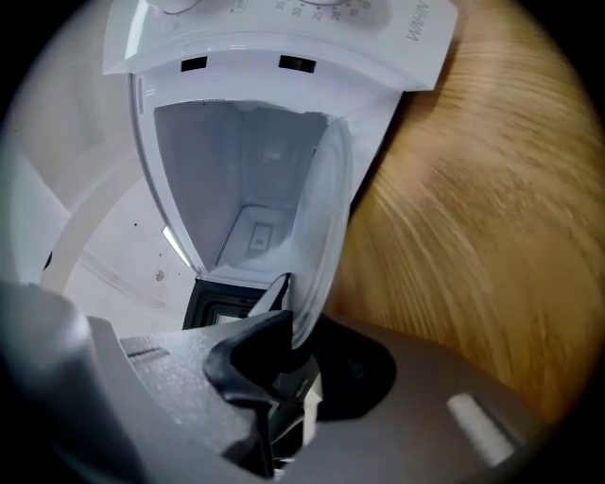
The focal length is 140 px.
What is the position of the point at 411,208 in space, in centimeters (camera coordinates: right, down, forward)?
(7.8, -2.3, 8.7)

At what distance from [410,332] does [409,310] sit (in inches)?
0.56

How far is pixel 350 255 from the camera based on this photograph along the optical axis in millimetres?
164

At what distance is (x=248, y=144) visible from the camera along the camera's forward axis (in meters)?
0.279

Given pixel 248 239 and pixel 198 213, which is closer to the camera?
pixel 198 213

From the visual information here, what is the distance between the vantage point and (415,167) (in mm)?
83

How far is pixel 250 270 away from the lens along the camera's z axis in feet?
0.954

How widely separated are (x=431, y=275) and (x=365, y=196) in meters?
0.108

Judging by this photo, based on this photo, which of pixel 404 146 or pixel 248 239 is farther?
pixel 248 239

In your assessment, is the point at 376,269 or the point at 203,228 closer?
the point at 376,269

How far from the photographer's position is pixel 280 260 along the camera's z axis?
1.099 feet

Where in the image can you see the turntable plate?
(322, 221)

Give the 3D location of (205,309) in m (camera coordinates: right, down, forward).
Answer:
(-0.190, 0.136, 0.231)

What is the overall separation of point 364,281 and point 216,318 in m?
0.276

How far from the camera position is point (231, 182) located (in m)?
0.323

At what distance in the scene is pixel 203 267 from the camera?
0.242 meters

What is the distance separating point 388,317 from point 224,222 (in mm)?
356

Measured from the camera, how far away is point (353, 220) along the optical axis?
6.66 inches
